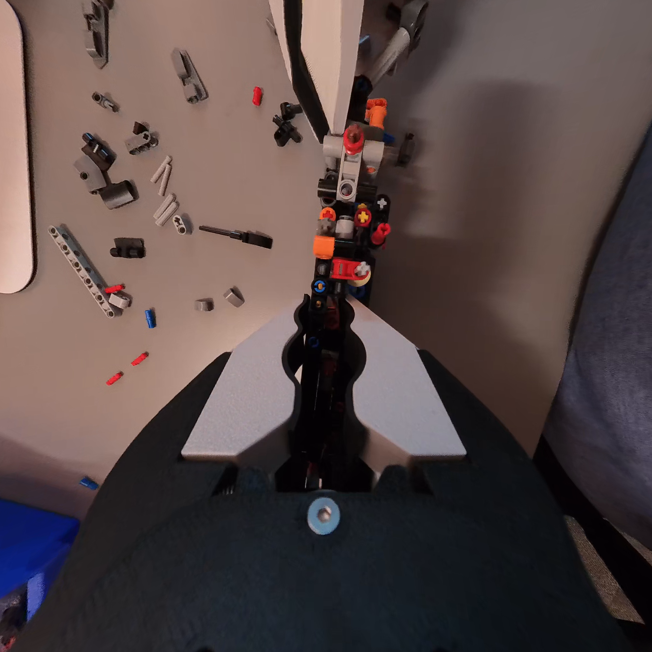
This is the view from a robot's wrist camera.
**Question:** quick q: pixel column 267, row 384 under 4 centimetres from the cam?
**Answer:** no

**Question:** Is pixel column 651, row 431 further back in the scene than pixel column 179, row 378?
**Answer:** no

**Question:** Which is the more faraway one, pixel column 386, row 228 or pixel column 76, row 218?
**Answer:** pixel column 76, row 218

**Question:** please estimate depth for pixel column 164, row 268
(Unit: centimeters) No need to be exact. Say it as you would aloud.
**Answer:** twenty-three centimetres

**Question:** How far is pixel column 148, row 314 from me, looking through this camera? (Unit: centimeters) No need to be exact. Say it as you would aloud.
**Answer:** twenty-three centimetres

